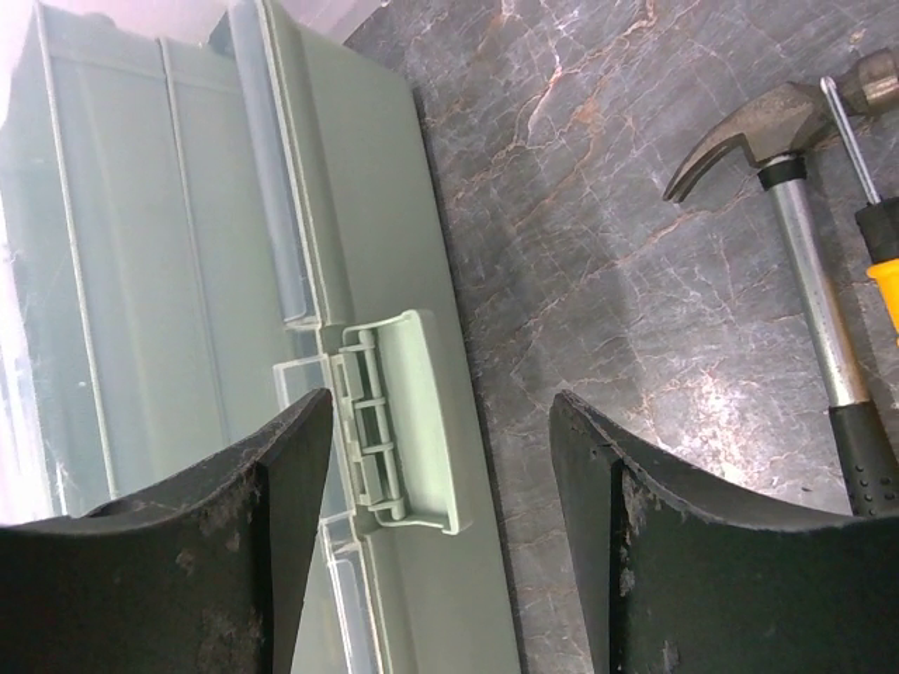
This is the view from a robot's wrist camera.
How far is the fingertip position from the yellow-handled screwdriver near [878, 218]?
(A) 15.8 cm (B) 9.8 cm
(A)

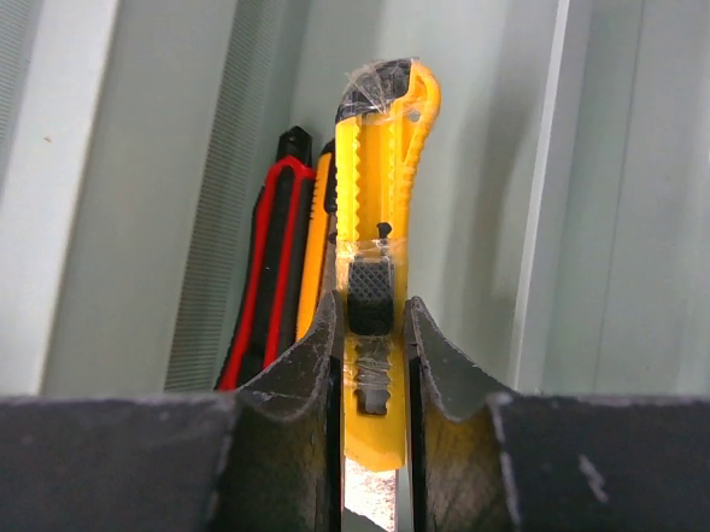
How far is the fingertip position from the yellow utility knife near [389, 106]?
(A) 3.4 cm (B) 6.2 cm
(B)

